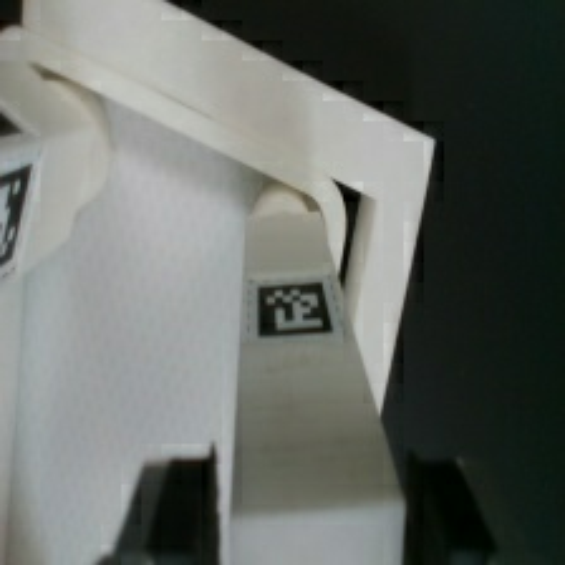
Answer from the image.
Is the surface at (x=250, y=142) or the surface at (x=477, y=276) the nearer one? Answer in JSON.
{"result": "surface at (x=250, y=142)"}
Is the surface at (x=344, y=39) or the surface at (x=192, y=54) the nearer one? Answer in JSON.
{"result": "surface at (x=192, y=54)"}
Is the surface at (x=41, y=34) or the surface at (x=139, y=392) the nearer one? Answer in JSON.
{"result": "surface at (x=41, y=34)"}
Please tell me the depth of the surface at (x=26, y=530) as seen from the camera. (Unit: centimeters) Answer in JSON.
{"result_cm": 22.0}
What is the direct line distance between the surface at (x=139, y=392) and the surface at (x=26, y=530)? (Unit: centimeters) Answer in JSON.
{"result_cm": 8.1}
